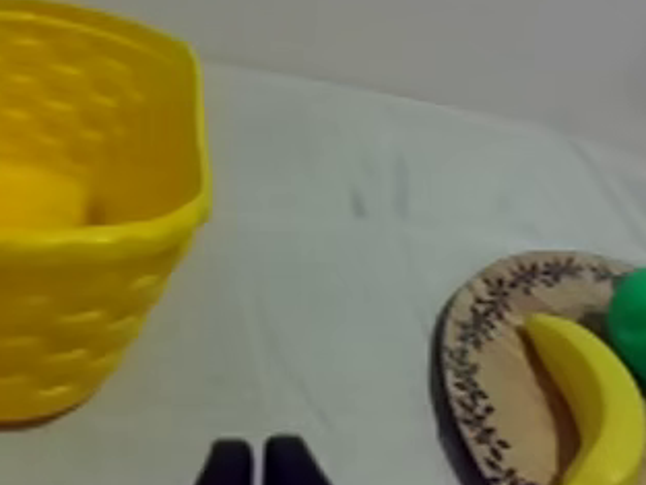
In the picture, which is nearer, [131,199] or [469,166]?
[131,199]

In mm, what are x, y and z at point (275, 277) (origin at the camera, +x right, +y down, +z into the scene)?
(-28, 20, 465)

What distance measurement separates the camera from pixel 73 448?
32.7 cm

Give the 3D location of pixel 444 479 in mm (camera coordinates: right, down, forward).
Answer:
(61, 114, 375)

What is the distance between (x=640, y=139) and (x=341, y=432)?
58.7cm

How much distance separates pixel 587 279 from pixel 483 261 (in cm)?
7.9

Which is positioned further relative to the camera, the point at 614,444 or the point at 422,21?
the point at 422,21

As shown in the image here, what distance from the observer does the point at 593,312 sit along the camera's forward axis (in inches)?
20.65

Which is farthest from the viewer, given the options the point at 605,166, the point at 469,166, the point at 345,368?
the point at 605,166

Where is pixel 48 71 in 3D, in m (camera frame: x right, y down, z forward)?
(-0.162, -0.105, 0.452)

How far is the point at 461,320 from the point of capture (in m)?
0.463

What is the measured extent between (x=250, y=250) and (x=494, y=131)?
34.9 centimetres

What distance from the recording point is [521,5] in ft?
2.341

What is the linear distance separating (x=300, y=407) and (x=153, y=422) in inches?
2.94

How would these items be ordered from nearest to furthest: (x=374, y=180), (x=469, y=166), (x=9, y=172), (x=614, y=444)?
(x=614, y=444) < (x=9, y=172) < (x=374, y=180) < (x=469, y=166)

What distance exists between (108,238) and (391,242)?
0.285 metres

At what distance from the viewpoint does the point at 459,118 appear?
28.99 inches

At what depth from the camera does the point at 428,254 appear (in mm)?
531

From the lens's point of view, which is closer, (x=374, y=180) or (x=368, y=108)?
(x=374, y=180)

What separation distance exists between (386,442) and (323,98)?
0.376 metres

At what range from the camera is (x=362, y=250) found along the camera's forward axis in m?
0.512

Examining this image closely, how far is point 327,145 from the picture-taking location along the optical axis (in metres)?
0.618

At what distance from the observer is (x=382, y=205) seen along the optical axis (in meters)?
0.567
